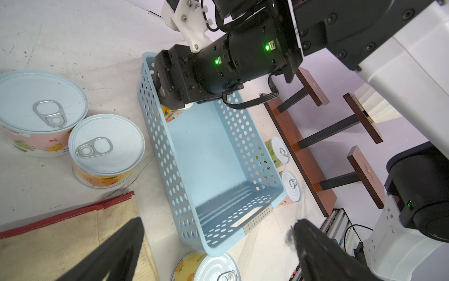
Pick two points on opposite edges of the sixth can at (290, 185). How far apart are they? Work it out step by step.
Real size: about 7.8 cm
Edges: (290, 203), (291, 172)
Size in pixels = sqrt((291 - 290)^2 + (203 - 172)^2) = 31 px
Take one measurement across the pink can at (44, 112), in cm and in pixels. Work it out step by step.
Real size: about 9.1 cm
Edges: (44, 72), (44, 156)
Size in pixels = 156 - 72 = 84 px
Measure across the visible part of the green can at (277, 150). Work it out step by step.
Real size: about 7.3 cm
Edges: (272, 138), (284, 164)
Size in pixels = sqrt((284 - 272)^2 + (164 - 138)^2) = 29 px
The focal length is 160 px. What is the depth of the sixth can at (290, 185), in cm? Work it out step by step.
Distance = focal length * real size / size in pixels = 160 * 7.8 / 31 = 40.3 cm
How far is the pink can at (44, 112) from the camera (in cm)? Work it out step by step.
Distance = focal length * real size / size in pixels = 160 * 9.1 / 84 = 17.3 cm
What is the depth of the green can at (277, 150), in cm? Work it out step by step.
Distance = focal length * real size / size in pixels = 160 * 7.3 / 29 = 40.3 cm
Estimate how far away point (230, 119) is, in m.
0.396
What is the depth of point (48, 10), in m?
0.273
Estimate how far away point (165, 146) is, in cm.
23.7
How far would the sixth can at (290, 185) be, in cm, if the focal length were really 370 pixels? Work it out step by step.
Distance = focal length * real size / size in pixels = 370 * 7.8 / 31 = 93.1 cm
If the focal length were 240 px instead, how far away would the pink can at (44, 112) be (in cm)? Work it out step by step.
Distance = focal length * real size / size in pixels = 240 * 9.1 / 84 = 26.0 cm
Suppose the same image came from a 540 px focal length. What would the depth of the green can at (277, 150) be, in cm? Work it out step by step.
Distance = focal length * real size / size in pixels = 540 * 7.3 / 29 = 135.9 cm
